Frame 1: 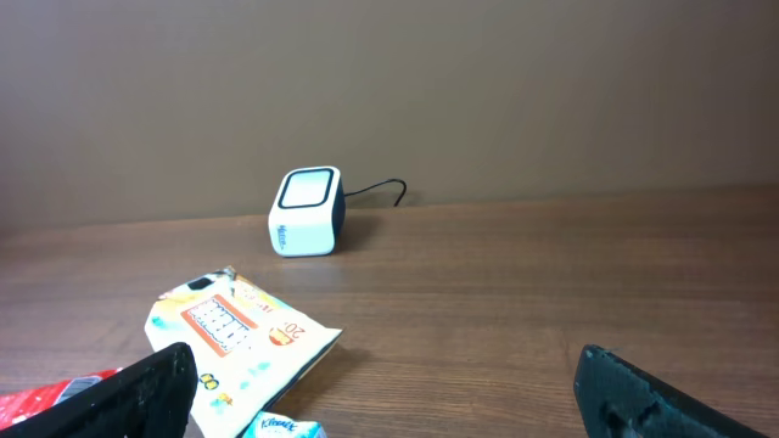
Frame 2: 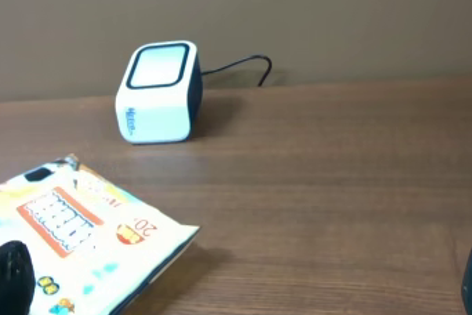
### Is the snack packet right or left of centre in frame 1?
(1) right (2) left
(2) left

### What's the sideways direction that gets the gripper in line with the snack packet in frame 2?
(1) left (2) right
(1) left

